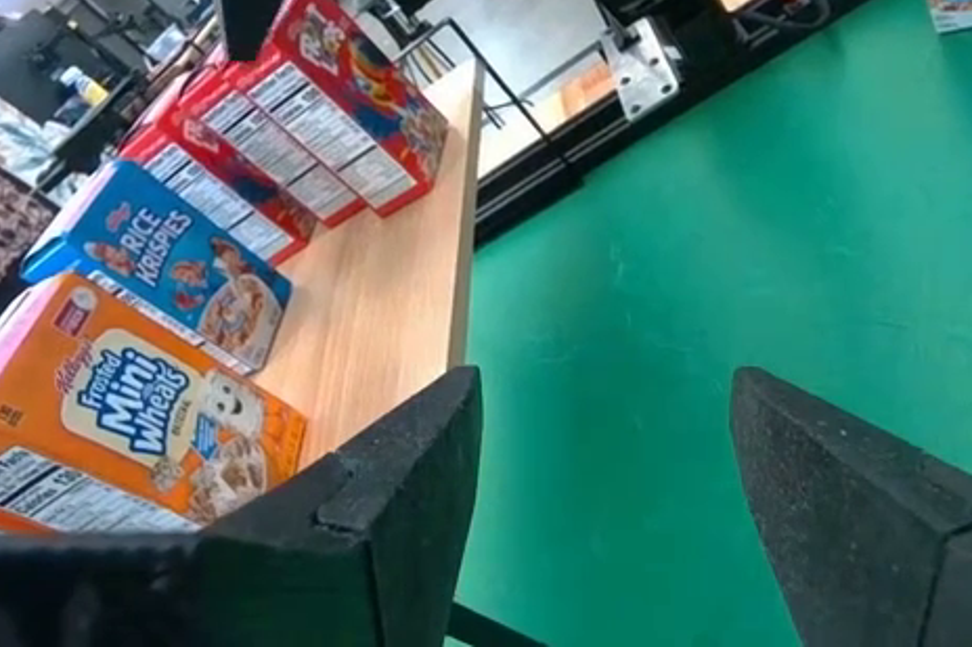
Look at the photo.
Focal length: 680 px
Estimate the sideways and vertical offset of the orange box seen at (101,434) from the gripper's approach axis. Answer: Left by 16.7 cm, then down by 7.7 cm
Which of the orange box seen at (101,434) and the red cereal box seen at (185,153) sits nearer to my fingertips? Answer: The orange box
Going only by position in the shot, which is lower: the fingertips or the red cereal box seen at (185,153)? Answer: The fingertips
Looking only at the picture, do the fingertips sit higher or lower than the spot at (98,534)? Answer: Higher
